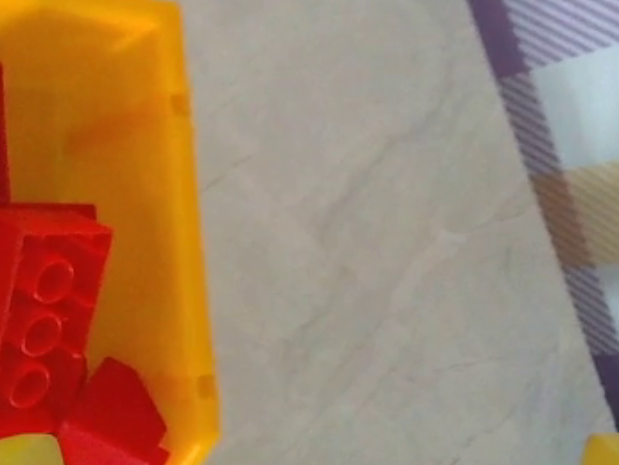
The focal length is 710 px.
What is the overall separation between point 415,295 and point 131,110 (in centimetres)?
22.9

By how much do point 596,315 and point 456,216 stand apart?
0.818 ft

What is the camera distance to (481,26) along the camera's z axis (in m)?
0.57

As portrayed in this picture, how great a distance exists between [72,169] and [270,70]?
12.5cm

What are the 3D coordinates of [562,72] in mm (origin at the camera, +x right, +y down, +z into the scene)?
(198, -125, 543)

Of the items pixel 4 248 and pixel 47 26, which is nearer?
pixel 4 248

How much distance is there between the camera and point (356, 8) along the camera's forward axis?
40.3 centimetres

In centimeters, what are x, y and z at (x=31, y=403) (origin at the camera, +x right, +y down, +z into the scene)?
(-7.8, 4.8, 20.0)

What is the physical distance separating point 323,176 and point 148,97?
15.7cm

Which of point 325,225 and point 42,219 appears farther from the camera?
point 325,225

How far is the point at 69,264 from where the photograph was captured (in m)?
0.20

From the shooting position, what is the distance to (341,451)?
0.36m

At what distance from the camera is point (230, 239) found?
0.33 m

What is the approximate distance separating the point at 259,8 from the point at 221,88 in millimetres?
52

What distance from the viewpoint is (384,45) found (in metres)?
0.42

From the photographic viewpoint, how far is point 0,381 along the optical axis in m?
0.19

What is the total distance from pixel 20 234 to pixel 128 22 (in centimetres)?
7.6

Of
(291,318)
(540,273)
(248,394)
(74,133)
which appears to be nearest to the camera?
(74,133)

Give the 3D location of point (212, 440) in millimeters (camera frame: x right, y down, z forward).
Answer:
(-30, 65, 222)

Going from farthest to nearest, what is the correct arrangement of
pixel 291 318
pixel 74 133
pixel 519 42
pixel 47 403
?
pixel 519 42, pixel 291 318, pixel 74 133, pixel 47 403

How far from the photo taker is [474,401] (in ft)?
1.45

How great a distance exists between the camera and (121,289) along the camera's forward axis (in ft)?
0.79

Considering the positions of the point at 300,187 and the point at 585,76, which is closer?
the point at 300,187
